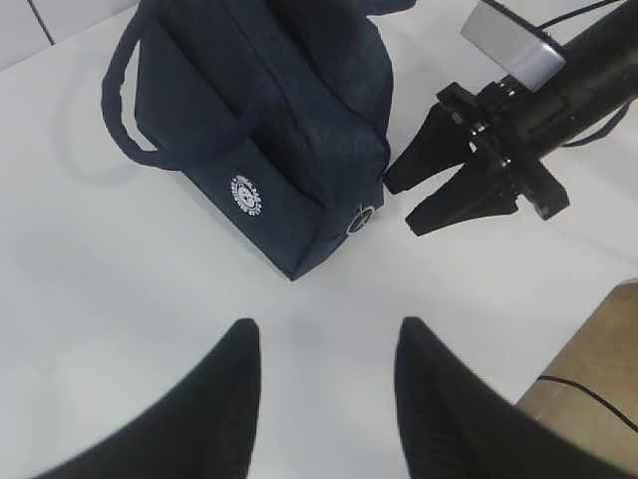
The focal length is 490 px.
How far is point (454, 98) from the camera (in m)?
0.320
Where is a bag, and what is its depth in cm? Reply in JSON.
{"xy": [264, 99], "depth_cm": 27.5}
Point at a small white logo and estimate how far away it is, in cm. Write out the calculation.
Pixel: (246, 197)
Opposite edges: (234, 178), (258, 214)
Apparent size = √((258 - 234)² + (214 - 178)²) = 43 px
Actual size ≈ 3.2 cm
Depth = focal length × actual size / apparent size = 490 × 3.2 / 43 = 36.5 cm
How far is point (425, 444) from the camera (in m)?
0.092
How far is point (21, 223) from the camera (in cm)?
43.5
